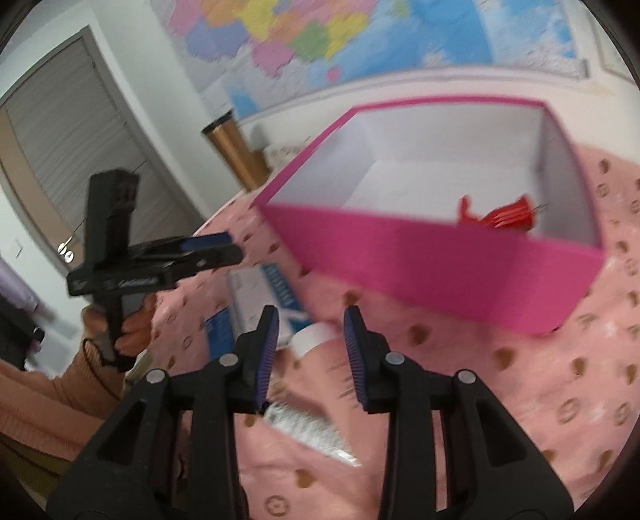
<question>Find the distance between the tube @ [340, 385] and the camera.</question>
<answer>approx. 15.4 centimetres</answer>
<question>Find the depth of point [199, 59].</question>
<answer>approx. 45.6 centimetres</answer>
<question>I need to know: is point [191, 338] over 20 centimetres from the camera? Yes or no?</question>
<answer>yes</answer>
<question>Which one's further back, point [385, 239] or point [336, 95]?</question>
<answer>point [336, 95]</answer>
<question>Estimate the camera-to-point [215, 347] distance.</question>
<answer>approx. 22.3 centimetres</answer>
